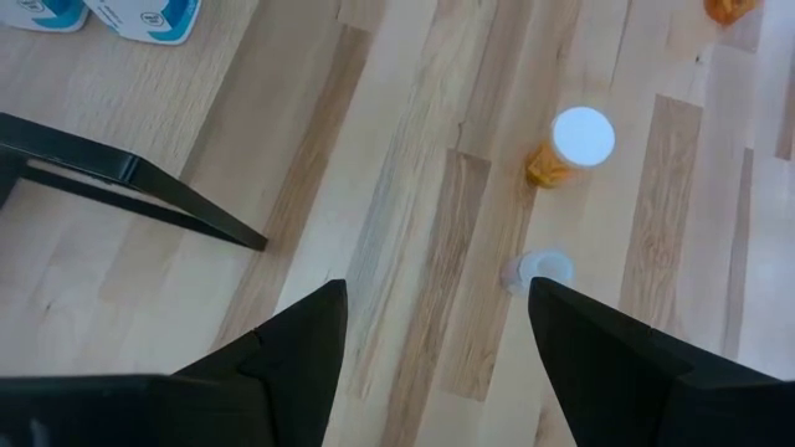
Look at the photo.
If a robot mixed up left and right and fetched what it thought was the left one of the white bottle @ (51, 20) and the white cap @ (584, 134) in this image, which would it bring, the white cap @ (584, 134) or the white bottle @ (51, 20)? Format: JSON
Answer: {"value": "the white cap"}
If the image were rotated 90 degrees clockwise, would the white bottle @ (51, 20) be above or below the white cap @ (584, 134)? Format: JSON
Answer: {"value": "above"}
